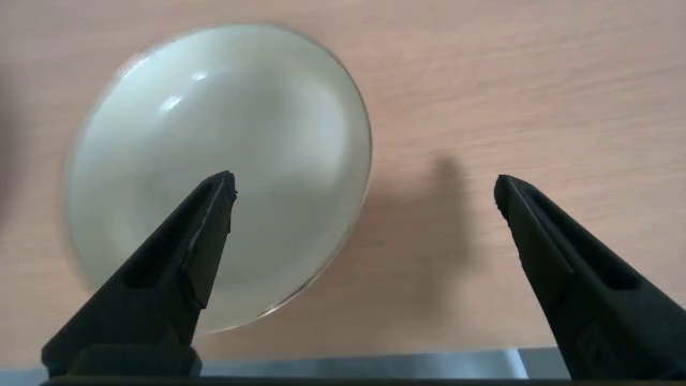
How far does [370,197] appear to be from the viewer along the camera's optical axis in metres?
0.160

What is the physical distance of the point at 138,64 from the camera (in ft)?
0.596

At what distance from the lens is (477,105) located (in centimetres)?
16.9

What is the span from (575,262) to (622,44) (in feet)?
0.487

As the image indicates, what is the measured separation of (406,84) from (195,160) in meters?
0.116

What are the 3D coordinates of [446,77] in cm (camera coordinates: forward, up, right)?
(17.7, 5.8, 5.3)

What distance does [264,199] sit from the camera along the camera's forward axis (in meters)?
0.168

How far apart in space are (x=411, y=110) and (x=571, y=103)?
0.241 ft

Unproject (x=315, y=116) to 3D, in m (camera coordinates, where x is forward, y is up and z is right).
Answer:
(0.180, 0.039, -0.013)

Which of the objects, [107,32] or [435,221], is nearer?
[435,221]

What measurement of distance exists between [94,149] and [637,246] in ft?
0.811

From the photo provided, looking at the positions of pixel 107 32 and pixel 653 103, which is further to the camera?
pixel 107 32

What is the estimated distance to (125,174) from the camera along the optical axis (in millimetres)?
185

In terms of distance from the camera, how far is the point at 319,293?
0.150 metres

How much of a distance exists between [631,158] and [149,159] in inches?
9.04

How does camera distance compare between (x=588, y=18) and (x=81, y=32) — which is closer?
(x=588, y=18)

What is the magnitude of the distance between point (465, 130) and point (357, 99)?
2.11 inches

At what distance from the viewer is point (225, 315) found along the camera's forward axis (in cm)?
14.2

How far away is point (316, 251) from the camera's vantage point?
0.152 m

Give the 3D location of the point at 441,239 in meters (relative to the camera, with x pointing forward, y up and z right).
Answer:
(0.149, -0.020, 0.042)

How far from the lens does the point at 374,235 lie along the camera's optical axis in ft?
0.506
